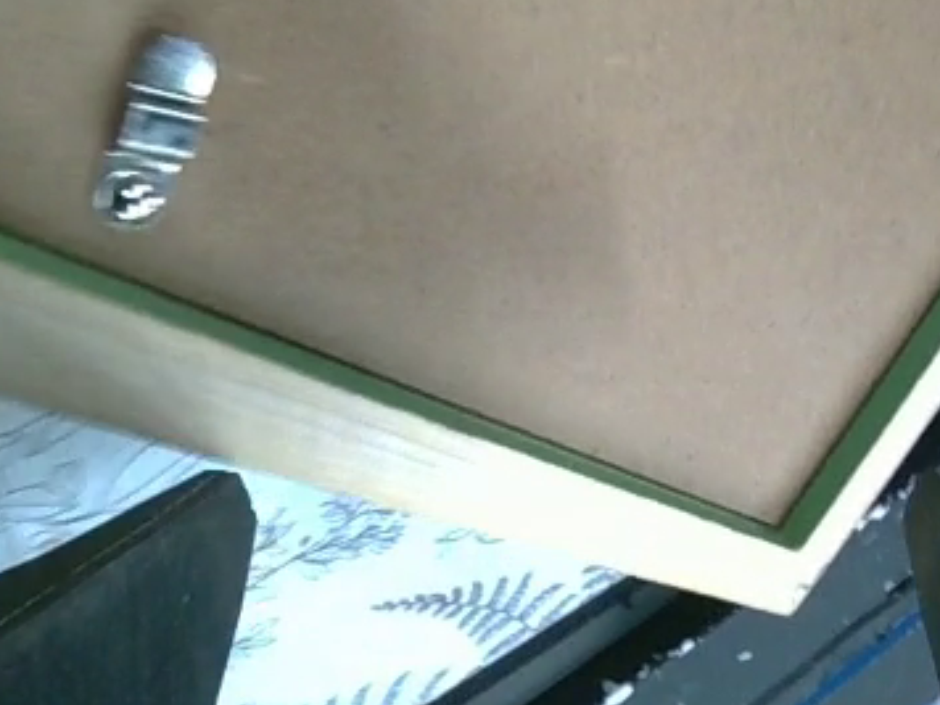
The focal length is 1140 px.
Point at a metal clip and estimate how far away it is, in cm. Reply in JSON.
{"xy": [170, 83], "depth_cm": 13.0}
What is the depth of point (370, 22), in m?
0.139
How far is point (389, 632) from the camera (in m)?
0.206
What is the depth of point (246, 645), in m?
0.186
